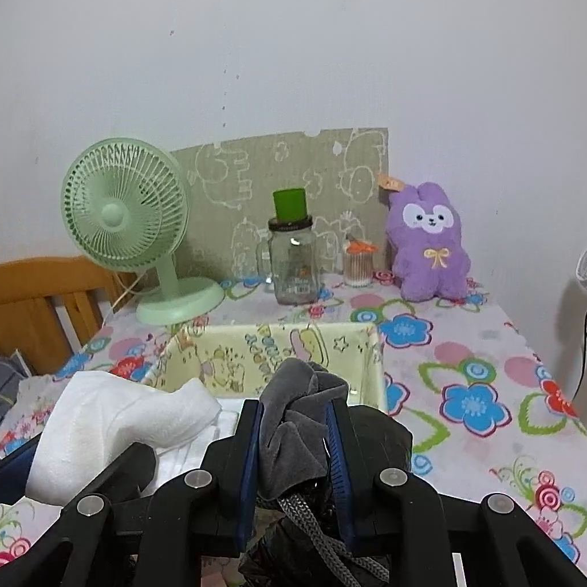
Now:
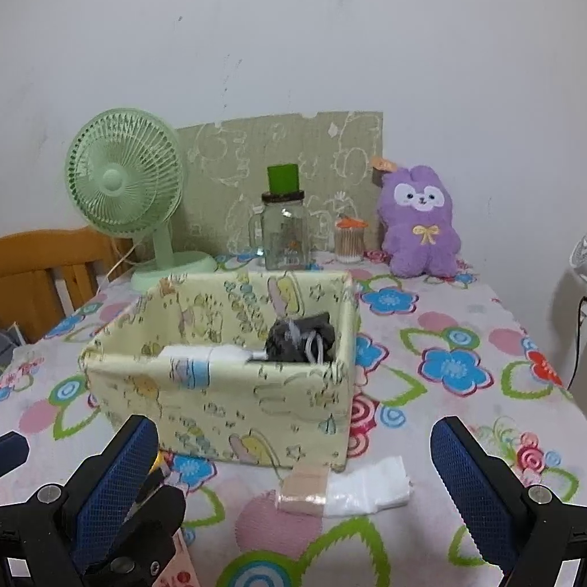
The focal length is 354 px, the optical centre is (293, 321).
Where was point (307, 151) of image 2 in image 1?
[312, 170]
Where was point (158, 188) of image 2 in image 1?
[162, 222]
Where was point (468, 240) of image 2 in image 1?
[477, 258]
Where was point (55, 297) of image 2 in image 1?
[57, 322]
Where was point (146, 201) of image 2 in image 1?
[149, 235]
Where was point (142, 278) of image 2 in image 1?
[148, 310]
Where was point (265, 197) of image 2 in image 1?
[272, 225]
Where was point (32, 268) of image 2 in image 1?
[33, 296]
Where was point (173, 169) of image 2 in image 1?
[176, 201]
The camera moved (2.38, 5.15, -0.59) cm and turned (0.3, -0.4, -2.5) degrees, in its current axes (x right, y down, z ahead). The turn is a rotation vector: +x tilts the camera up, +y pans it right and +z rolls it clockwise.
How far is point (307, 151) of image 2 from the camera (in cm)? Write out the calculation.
In image 1: (312, 170)
Lens distortion: too large to triangulate
Depth by eye ~ 61.8 cm
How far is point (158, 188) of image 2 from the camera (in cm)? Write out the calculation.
In image 1: (162, 222)
Lens distortion: too large to triangulate
Depth by eye ~ 47.6 cm
